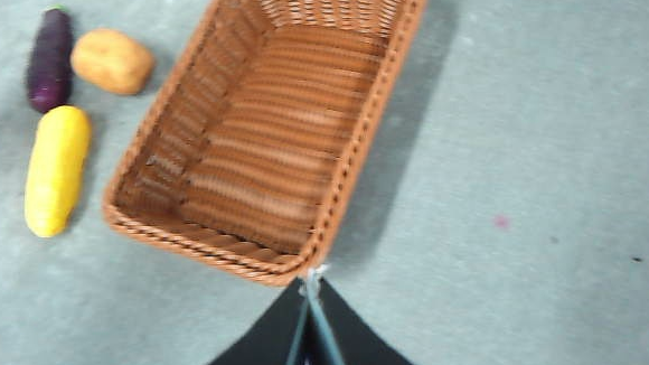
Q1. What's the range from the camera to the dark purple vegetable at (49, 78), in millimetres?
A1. 527mm

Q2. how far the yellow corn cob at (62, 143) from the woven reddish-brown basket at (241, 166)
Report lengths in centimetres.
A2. 17.8cm

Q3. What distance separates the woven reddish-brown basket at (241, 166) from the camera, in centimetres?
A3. 45.2cm

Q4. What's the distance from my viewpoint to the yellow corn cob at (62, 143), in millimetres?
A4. 482mm

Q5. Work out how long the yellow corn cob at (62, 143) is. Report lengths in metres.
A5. 0.128m

